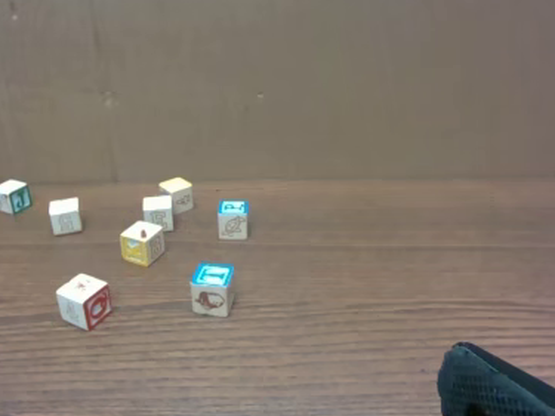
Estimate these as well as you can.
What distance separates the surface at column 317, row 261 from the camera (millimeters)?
468 mm

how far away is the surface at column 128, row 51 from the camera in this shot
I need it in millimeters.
556 mm

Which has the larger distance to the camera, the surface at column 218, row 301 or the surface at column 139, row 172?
The surface at column 139, row 172

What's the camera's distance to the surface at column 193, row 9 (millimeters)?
540 mm

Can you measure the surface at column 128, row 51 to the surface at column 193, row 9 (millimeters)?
93 mm

